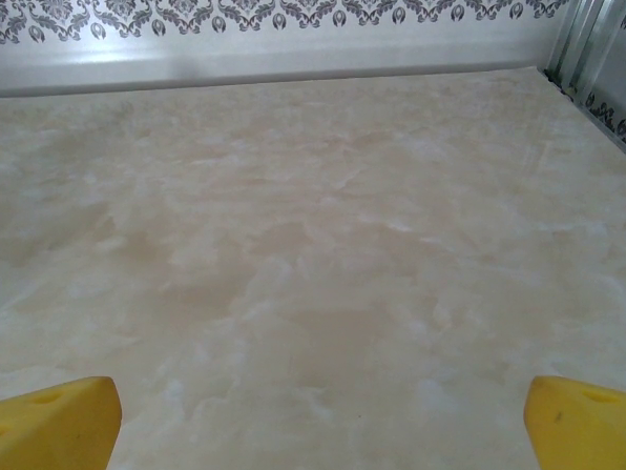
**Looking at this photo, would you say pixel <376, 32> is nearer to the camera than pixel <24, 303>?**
No.

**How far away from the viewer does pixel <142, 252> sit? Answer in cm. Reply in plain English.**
From where the picture was taken, pixel <142, 252> is about 24.7 cm away.

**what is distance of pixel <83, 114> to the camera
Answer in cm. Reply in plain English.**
The estimated depth of pixel <83, 114> from the camera is 37.6 cm.

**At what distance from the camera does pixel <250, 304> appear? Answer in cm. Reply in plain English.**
The image puts pixel <250, 304> at a depth of 21.6 cm.

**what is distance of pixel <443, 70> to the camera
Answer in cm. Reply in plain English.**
Relative to the camera, pixel <443, 70> sits at a depth of 44.6 cm.

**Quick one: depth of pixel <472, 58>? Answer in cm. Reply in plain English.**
The depth of pixel <472, 58> is 44.3 cm.

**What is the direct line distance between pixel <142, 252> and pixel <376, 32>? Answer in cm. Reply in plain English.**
The real-world distance between pixel <142, 252> and pixel <376, 32> is approximately 32.5 cm.

